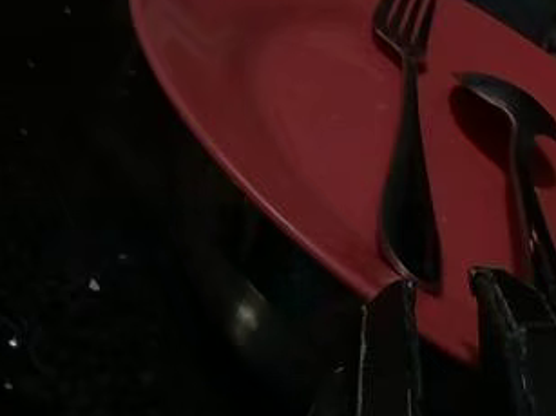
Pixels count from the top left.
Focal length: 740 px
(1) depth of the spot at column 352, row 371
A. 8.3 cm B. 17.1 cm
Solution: A
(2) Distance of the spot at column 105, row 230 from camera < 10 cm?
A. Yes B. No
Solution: B
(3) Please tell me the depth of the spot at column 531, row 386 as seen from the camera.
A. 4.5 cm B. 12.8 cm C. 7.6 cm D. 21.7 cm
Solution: C
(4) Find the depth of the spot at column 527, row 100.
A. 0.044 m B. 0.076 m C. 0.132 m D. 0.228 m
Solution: D
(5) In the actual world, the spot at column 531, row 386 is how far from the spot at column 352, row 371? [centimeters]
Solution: 2.0 cm
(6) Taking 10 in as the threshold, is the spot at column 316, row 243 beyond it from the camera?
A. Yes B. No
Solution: B
